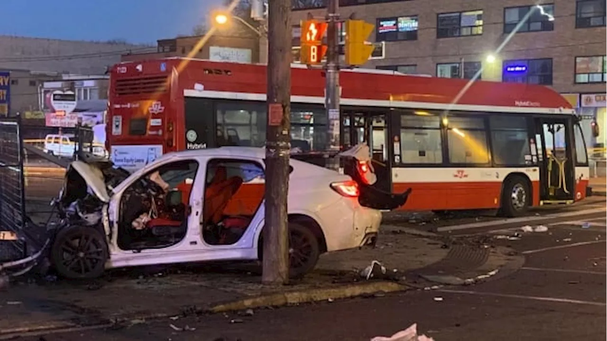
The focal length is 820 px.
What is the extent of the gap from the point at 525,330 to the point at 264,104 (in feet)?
31.7

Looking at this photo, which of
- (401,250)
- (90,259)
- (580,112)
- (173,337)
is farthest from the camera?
(580,112)

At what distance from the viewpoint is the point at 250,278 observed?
10.3 metres

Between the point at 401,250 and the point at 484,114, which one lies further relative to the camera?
the point at 484,114

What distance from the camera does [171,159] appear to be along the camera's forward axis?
10.4 meters

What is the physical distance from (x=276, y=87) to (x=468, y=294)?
346 cm

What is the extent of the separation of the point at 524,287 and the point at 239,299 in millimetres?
3923

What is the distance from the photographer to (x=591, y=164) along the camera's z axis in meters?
42.1

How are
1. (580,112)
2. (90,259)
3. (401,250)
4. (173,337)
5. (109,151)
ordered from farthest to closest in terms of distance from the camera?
1. (580,112)
2. (109,151)
3. (401,250)
4. (90,259)
5. (173,337)

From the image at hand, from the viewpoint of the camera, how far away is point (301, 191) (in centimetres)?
1051

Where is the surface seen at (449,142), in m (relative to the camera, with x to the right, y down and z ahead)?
(3.49, -0.66, 19.52)

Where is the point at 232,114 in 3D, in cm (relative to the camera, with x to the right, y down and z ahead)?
(-140, -110, 1612)

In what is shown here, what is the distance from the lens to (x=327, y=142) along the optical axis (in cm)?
1488

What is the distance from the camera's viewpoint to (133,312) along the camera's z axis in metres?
8.22

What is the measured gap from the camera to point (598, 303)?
928cm

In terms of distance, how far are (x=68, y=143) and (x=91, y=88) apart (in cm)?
4975

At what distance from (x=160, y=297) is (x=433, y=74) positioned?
1825 inches

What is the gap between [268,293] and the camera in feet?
30.0

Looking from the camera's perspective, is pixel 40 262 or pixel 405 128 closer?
pixel 40 262

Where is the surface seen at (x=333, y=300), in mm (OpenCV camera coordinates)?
(346, 1502, 9406)

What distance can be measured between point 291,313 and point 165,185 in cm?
294

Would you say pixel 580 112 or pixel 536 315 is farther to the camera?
pixel 580 112

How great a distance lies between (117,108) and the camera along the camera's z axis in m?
16.5
